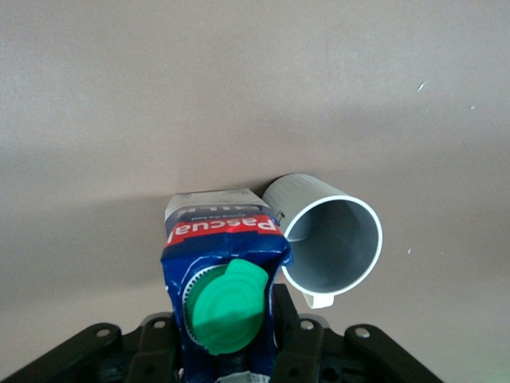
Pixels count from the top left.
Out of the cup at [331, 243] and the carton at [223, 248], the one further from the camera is the cup.
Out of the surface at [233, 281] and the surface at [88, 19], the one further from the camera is the surface at [88, 19].
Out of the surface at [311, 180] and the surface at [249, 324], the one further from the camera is the surface at [311, 180].
